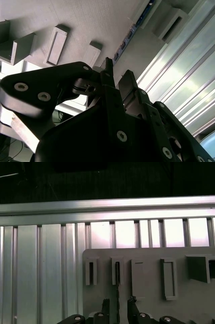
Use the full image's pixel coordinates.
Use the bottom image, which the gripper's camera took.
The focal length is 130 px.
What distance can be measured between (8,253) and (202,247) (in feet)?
1.014

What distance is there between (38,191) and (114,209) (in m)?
1.042

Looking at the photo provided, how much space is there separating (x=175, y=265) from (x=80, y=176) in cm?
106.2

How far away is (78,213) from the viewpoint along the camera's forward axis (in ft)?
0.708

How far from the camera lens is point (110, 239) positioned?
0.213 meters

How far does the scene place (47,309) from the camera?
0.205 m

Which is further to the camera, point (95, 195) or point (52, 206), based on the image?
point (95, 195)

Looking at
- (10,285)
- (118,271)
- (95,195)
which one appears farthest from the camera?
(95,195)

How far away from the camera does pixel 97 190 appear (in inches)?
40.61

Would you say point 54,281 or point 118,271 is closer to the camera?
point 118,271

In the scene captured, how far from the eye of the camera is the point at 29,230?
0.213 m

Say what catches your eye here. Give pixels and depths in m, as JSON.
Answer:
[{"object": "grey fixture block", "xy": [148, 304], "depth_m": 0.201}]

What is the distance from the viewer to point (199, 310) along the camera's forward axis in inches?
7.89

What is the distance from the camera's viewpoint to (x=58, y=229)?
21.3 centimetres

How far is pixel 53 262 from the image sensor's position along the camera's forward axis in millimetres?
209

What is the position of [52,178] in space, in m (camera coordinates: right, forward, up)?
(-0.429, 1.034, 0.516)

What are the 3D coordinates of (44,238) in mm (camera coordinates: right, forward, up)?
(-100, 212, 10)

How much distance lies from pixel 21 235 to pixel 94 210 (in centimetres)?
12.5
